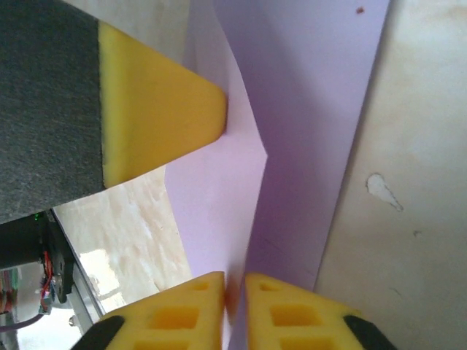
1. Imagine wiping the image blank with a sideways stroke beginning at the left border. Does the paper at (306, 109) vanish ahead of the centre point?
No.
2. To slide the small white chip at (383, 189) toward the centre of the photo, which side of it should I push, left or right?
Right.
